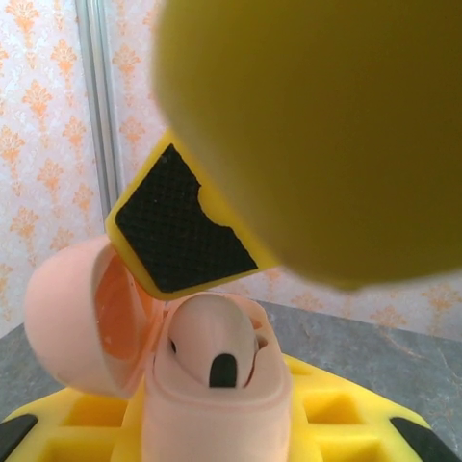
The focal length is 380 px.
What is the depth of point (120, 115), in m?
0.720
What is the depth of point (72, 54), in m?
0.652
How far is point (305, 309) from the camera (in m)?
0.716
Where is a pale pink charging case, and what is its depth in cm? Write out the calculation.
Pixel: (221, 395)
Opposite edges: (25, 304), (290, 422)
Size in the image = sqrt((290 - 25)^2 + (422 - 304)^2) = 290 px
True size: about 4.0 cm
Depth = focal length * true size / size in the image = 380 * 4.0 / 290 = 5.2 cm
